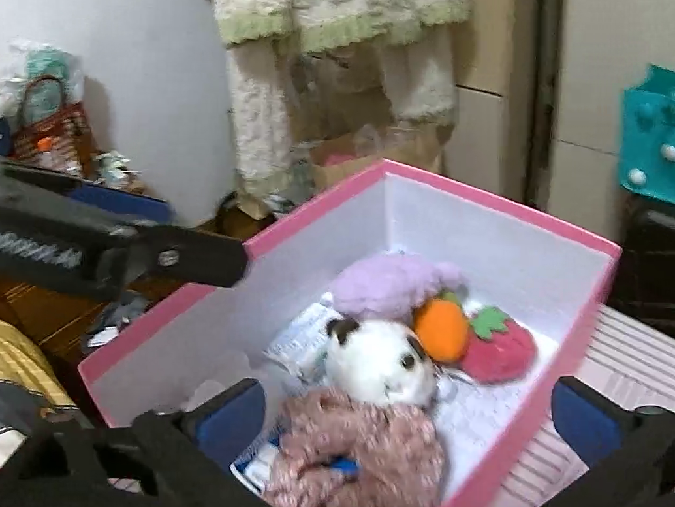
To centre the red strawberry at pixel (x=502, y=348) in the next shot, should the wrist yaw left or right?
right

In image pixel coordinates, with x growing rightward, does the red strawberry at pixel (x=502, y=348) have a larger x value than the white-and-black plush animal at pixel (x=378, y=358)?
yes

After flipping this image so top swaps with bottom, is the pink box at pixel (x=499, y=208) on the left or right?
right

